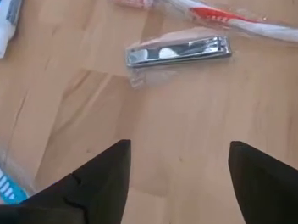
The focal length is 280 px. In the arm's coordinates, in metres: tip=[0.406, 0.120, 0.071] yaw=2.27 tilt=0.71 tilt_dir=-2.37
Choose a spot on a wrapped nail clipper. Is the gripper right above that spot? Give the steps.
Wrapped nail clipper: at (179, 50)
Where the gripper would land: (182, 172)
Error right in the image ~ 0.000 m
Error up in the image ~ 0.087 m
Image right, in the arm's axes = (cos(yaw), sin(yaw)) = (cos(2.27), sin(2.27)) = (-0.644, 0.765)
Image up, in the arm's axes = (-sin(yaw), cos(yaw)) = (-0.765, -0.644)
Move = error right * image right + error up * image up = 0.000 * (-0.644, 0.765) + 0.087 * (-0.765, -0.644) = (-0.067, -0.056) m
New position = tip + move = (0.406, 0.120) + (-0.067, -0.056) = (0.339, 0.064) m
Distance to move = sqrt((-0.067)**2 + (-0.056)**2) = 0.087 m
Lined up (within 0.02 m)? 0.087 >= 0.02, so no
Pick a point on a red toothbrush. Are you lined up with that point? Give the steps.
Red toothbrush: at (212, 12)
Where the gripper would land: (182, 172)
Error right in the image ~ 0.027 m
Error up in the image ~ 0.122 m
Image right, in the arm's axes = (cos(yaw), sin(yaw)) = (cos(2.27), sin(2.27)) = (-0.644, 0.765)
Image up, in the arm's axes = (-sin(yaw), cos(yaw)) = (-0.765, -0.644)
Move = error right * image right + error up * image up = 0.027 * (-0.644, 0.765) + 0.122 * (-0.765, -0.644) = (-0.111, -0.058) m
New position = tip + move = (0.406, 0.120) + (-0.111, -0.058) = (0.295, 0.062) m
Distance to move = sqrt((-0.111)**2 + (-0.058)**2) = 0.125 m
Lined up (within 0.02 m)? 0.125 >= 0.02, so no
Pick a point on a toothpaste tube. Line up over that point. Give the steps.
Toothpaste tube: at (5, 4)
Where the gripper would land: (182, 172)
Error right in the image ~ -0.139 m
Error up in the image ~ 0.130 m
Image right, in the arm's axes = (cos(yaw), sin(yaw)) = (cos(2.27), sin(2.27)) = (-0.644, 0.765)
Image up, in the arm's axes = (-sin(yaw), cos(yaw)) = (-0.765, -0.644)
Move = error right * image right + error up * image up = -0.139 * (-0.644, 0.765) + 0.130 * (-0.765, -0.644) = (-0.010, -0.190) m
New position = tip + move = (0.406, 0.120) + (-0.010, -0.190) = (0.396, -0.070) m
Distance to move = sqrt((-0.010)**2 + (-0.190)**2) = 0.190 m
Lined up before the move (within 0.02 m)? 0.190 >= 0.02, so no
